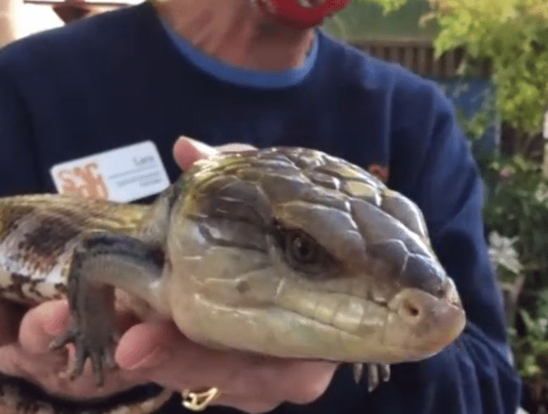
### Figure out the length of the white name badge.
2.5 in.

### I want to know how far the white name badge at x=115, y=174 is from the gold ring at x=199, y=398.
8.7 in.

